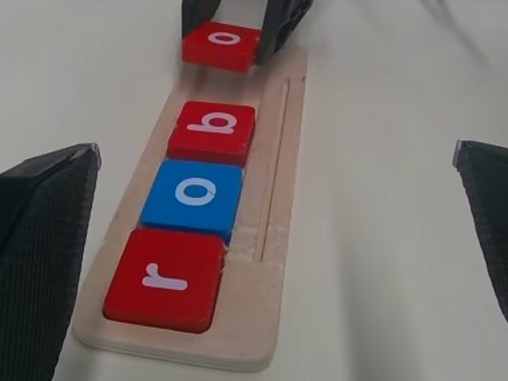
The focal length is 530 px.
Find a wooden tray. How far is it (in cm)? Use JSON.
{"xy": [238, 344], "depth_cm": 13.9}
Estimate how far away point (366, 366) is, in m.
0.138
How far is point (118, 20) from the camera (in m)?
0.293
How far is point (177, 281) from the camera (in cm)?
14.8
